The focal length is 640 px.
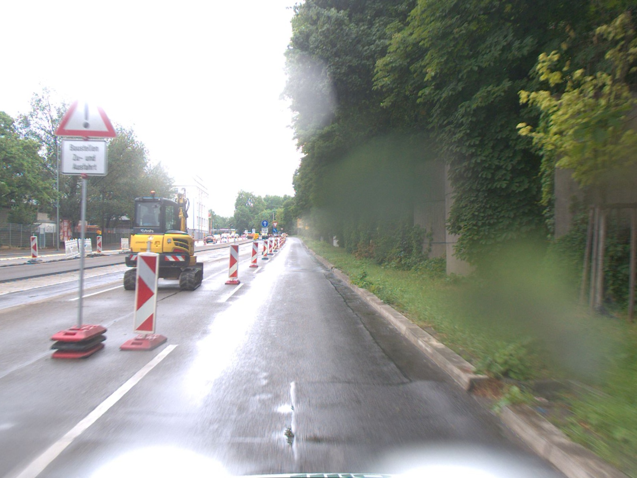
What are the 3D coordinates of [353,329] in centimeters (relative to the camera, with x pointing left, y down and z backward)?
(-58, 144, -1071)

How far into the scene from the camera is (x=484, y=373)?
671 cm

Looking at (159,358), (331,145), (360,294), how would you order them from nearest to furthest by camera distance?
1. (159,358)
2. (360,294)
3. (331,145)

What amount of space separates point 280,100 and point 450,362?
19.7m

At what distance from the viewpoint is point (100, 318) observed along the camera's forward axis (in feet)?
38.8

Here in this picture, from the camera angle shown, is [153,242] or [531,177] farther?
[153,242]

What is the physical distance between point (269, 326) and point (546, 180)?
6.95 meters

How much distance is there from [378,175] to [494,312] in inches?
1109

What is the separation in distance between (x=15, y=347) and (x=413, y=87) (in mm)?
13791

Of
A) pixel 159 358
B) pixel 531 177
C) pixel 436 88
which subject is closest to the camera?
pixel 159 358

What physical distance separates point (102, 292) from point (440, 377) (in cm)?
1187

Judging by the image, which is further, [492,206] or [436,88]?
[436,88]

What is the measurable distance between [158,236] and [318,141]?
29.5m

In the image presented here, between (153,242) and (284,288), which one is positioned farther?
(284,288)

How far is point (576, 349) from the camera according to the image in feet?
22.9

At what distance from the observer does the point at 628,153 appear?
1118cm

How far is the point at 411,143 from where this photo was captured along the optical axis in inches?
1545

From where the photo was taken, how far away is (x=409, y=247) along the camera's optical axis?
26627mm

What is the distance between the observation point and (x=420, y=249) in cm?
2492

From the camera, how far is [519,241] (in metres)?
16.7

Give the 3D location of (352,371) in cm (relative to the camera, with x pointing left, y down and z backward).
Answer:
(-39, 145, -741)

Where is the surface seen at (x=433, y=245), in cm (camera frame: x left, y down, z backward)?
(-433, 23, -2434)

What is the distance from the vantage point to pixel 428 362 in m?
7.94
